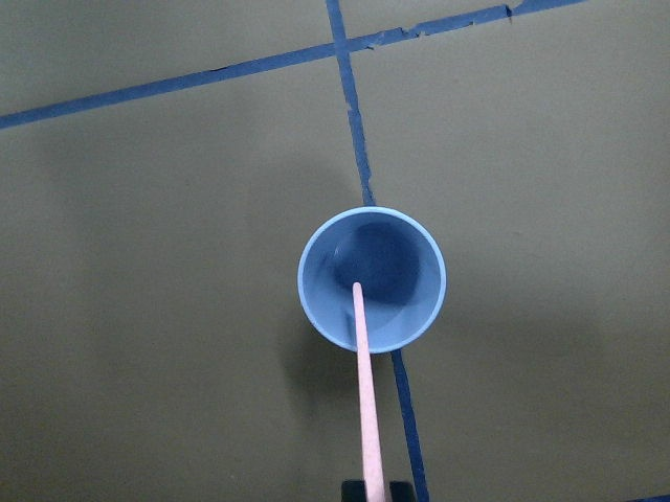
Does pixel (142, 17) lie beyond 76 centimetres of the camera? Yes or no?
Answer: no
